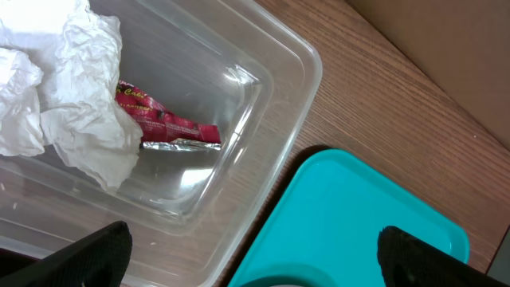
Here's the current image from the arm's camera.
robot gripper, reach the teal tray seen at (314, 247): which vertical image direction? Down
Which horizontal direction does the teal tray seen at (314, 247) take toward the red sauce packet seen at (172, 134) in this image, right or left? Left
Given the teal tray seen at (314, 247), is the red sauce packet seen at (172, 134) down or up from it in the picture? Up
With a forward move of 270 millimeters, do the fingertips end up short of where they'd be level with the teal tray seen at (314, 247)? No
